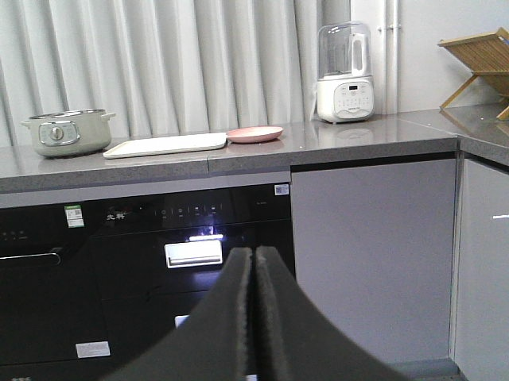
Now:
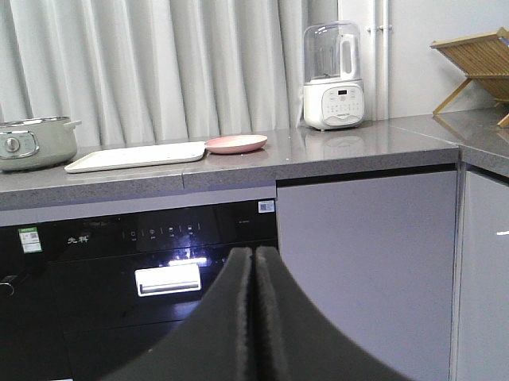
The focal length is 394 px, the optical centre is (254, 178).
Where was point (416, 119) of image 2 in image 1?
[423, 113]
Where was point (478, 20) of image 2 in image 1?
[484, 19]
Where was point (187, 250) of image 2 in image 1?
[210, 227]
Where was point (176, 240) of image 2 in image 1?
[201, 219]
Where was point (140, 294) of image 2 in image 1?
[169, 266]
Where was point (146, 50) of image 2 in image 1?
[172, 49]
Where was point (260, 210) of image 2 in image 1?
[276, 193]
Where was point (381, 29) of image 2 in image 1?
[391, 29]
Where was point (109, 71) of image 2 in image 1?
[138, 68]
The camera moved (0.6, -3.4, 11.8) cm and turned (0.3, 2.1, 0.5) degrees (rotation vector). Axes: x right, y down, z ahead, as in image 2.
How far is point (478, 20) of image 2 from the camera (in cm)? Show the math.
In image 1: (484, 19)
Lens distortion: small
Corrected for the turn = (484, 19) rotated by (-0.3, -2.1, -0.5) degrees = (463, 23)
Shift in x = 463 - 478 = -15 px
Pixels from centre = 463 - 254 = 209 px
Depth = (focal length × move right - pixels from centre × move ahead) / shift = (394 × 0.6 - 209 × 11.8) / (-15) = (236.4 - 2466.2) / (-15) = -2229.8 / (-15) = 148.7 cm
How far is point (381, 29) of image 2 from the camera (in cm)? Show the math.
In image 1: (391, 29)
Lens distortion: small
Corrected for the turn = (391, 29) rotated by (-0.3, -2.1, -0.5) degrees = (373, 32)
Shift in x = 373 - 381 = -8 px, too small to triangulate
Depth ≈ 149.0 cm
